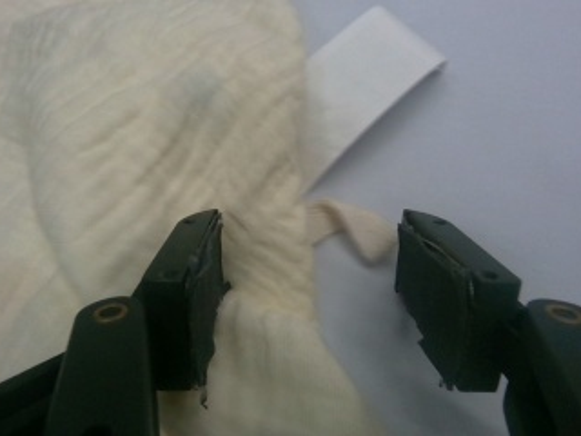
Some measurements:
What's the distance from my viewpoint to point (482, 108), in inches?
5.3 inches
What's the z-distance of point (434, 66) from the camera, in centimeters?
14.2 centimeters
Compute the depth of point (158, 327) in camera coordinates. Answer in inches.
2.8 inches
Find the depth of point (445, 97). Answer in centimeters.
13.8 centimeters
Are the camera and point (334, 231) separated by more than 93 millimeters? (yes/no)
yes
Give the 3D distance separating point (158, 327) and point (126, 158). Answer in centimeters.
5.6 centimeters
